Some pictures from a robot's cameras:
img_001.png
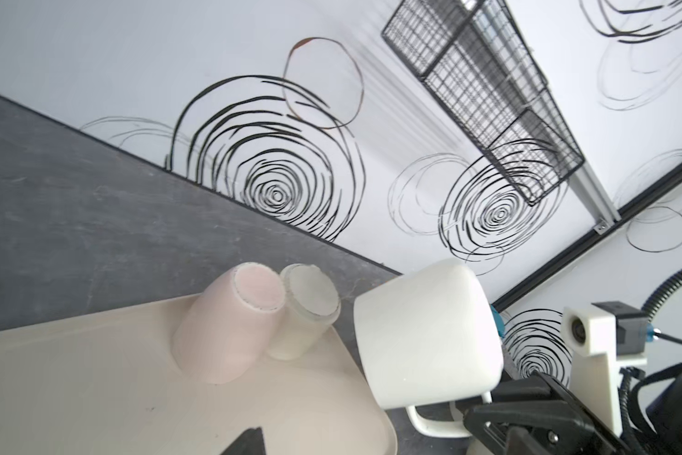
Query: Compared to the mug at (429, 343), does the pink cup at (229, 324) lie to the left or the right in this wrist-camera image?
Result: Left.
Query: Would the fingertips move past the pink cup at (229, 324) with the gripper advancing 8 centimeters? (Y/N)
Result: N.
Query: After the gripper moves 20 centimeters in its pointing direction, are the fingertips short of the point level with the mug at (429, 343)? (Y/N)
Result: N.
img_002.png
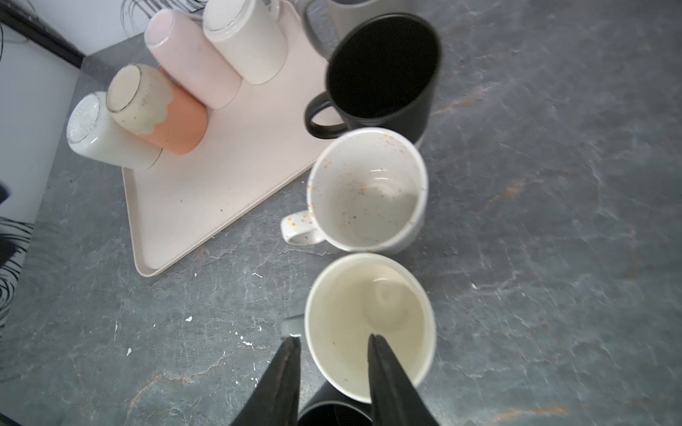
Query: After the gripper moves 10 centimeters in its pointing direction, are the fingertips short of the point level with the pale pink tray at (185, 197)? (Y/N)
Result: Y.
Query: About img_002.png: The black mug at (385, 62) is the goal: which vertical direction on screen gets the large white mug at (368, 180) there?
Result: Up.
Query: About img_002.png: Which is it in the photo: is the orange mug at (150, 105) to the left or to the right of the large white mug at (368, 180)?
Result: Left.
